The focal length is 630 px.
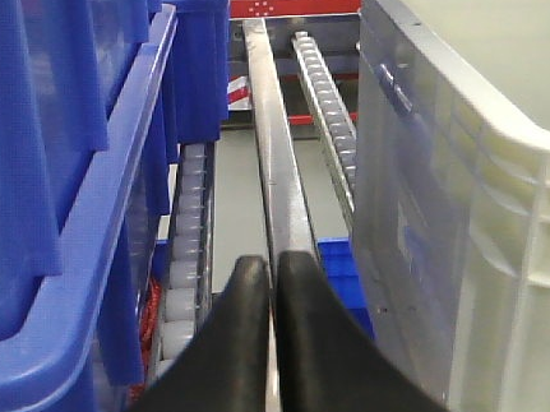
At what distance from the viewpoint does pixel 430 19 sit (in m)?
0.423

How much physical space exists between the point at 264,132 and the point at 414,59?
46.9cm

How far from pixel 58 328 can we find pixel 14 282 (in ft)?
0.061

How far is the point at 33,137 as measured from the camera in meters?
0.187

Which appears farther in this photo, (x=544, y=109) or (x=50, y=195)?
(x=544, y=109)

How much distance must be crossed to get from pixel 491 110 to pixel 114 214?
0.148 metres

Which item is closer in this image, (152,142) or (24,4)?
(24,4)

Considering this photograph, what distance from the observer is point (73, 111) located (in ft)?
0.863

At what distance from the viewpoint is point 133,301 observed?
1.177 feet

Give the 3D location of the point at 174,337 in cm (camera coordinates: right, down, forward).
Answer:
(-6.3, 8.1, 40.5)

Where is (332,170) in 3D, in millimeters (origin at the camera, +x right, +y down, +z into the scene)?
(60, -37, 654)

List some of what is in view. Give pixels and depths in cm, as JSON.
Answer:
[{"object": "metal rail", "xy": [268, 115], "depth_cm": 78.2}]

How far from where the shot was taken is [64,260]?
0.216 meters

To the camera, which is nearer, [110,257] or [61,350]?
[61,350]

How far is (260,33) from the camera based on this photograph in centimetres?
95.1

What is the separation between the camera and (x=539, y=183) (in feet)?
0.626

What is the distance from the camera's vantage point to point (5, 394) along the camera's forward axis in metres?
0.174

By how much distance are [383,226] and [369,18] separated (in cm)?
13.1
